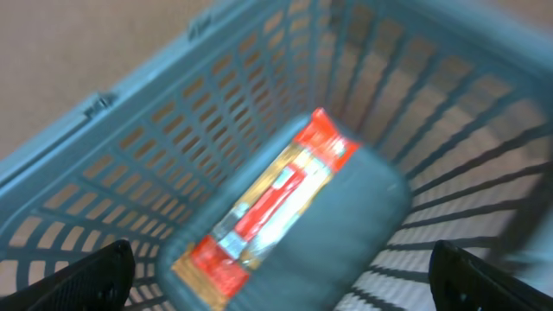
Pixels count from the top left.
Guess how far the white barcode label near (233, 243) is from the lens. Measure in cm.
It's about 37.1 centimetres away.

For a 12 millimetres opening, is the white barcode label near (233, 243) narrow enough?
no

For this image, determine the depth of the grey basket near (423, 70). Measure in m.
About 0.279 metres.

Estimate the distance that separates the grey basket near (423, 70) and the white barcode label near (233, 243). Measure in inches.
Close to 11.8 inches.

